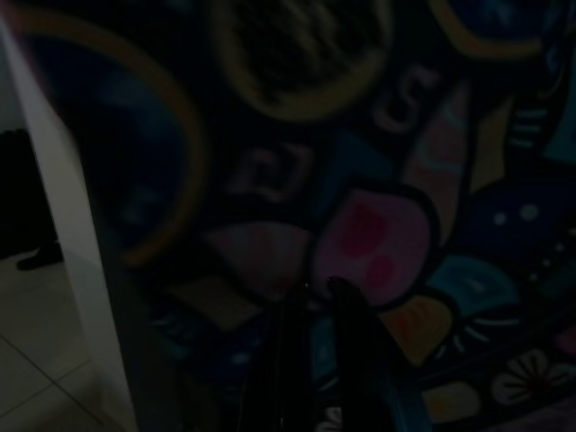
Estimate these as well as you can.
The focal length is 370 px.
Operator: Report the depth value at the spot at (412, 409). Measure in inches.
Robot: Roughly 2.4 in from the viewpoint.
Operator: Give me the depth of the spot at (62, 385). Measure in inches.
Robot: Close to 36.1 in.
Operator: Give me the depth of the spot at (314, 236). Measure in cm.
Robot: About 11.0 cm from the camera.
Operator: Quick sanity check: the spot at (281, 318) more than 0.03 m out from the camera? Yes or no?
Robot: yes
